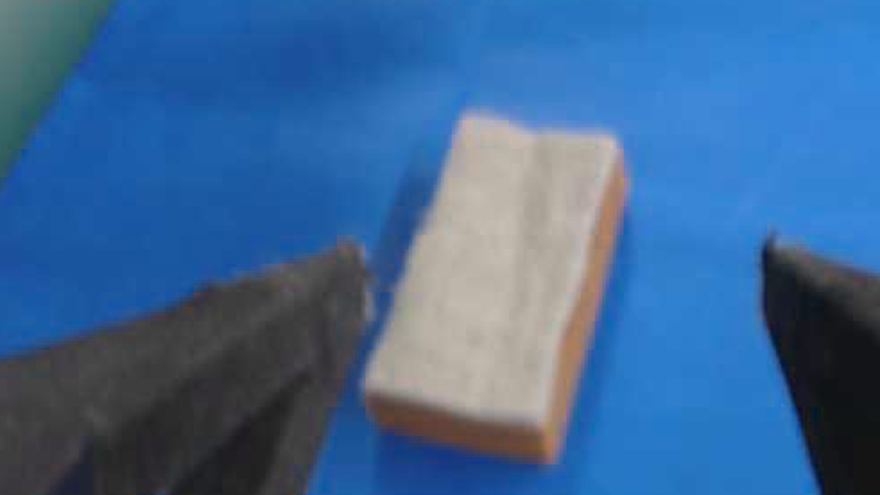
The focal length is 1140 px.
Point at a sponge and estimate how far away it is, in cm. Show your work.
Position in the image: (504, 282)
Edges: (453, 446), (541, 132)
Apparent size = sqrt((541 - 453)^2 + (446 - 132)^2) = 326 px
Real size: about 9.6 cm
Distance = focal length * real size / apparent size = 1140 * 9.6 / 326 = 33.6 cm
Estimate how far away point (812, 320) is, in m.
0.14
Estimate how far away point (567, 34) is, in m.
0.42
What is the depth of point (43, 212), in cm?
38.5
